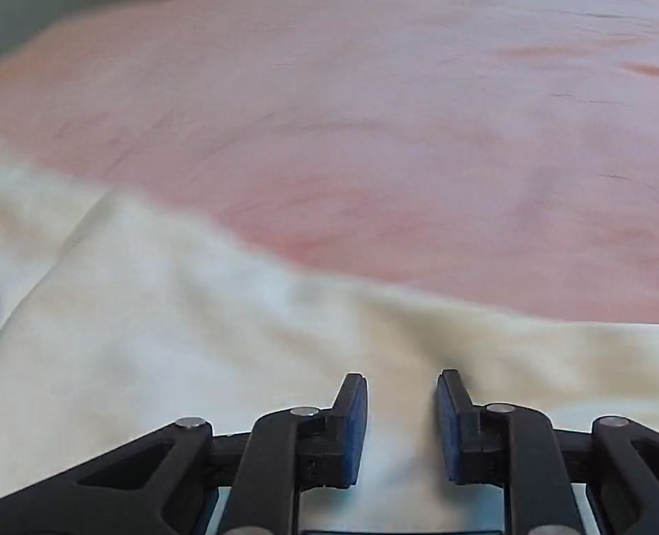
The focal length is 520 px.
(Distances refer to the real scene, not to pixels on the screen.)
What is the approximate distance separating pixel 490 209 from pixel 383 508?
5.80 inches

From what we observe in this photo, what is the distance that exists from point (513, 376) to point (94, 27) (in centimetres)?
78.6

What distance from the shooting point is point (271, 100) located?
0.357 metres

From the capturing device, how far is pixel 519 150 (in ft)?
0.839

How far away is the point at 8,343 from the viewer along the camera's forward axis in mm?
210

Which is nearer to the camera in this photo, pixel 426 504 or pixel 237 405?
pixel 426 504

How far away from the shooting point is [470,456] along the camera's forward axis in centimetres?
8.7

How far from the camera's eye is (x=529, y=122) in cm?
27.8

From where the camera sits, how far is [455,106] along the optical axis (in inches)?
11.95

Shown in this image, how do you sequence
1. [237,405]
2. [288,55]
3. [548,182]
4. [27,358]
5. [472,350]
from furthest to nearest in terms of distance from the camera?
[288,55] > [548,182] > [27,358] > [237,405] > [472,350]

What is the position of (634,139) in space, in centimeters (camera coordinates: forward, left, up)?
(24.9, -17.0, 7.4)

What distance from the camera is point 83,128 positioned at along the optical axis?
0.400 m

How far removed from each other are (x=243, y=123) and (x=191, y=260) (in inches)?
5.75

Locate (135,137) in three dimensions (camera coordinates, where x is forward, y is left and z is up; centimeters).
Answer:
(35.9, 14.7, 9.5)

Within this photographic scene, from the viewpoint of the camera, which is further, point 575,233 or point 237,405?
point 575,233

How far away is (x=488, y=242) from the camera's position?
20.8 centimetres

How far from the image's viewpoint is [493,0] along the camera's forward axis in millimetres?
482

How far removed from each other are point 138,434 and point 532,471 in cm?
13.8

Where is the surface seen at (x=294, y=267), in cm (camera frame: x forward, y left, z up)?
(21.9, 1.5, 0.0)

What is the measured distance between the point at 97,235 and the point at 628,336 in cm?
24.4

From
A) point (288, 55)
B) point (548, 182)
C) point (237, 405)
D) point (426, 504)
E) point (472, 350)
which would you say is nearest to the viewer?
point (426, 504)

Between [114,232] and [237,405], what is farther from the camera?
[114,232]

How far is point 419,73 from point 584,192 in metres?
0.176
